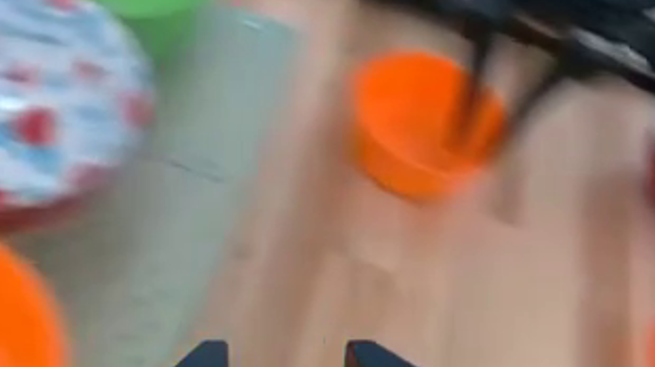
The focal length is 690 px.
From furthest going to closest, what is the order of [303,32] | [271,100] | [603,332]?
[303,32] > [271,100] > [603,332]

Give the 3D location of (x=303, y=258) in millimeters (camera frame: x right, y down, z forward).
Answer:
(-17, 51, 465)

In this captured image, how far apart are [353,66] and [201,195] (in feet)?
0.64

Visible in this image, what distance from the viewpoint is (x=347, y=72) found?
589 mm

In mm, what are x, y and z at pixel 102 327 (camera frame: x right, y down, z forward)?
(-135, 87, 393)

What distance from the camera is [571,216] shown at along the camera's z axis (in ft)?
1.85

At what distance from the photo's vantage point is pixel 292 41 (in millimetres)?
590

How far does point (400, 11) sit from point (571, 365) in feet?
1.14

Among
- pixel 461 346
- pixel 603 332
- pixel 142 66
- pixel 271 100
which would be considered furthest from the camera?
pixel 271 100

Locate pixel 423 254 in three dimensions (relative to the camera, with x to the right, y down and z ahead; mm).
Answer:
(67, 51, 498)

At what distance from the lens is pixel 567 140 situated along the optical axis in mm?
616

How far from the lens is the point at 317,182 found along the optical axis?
1.670 ft

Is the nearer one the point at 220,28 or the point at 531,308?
the point at 531,308

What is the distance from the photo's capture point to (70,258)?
41.4cm

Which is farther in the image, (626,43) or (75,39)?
(626,43)

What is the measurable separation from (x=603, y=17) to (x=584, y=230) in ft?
0.75

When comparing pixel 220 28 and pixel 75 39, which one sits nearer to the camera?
pixel 75 39

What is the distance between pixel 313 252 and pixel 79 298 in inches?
6.31

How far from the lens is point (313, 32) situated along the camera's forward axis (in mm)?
607

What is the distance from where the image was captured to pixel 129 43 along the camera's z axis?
27.5 centimetres

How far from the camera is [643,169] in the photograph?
2.036 ft

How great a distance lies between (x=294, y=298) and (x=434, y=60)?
0.23 metres

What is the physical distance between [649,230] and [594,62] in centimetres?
24.7
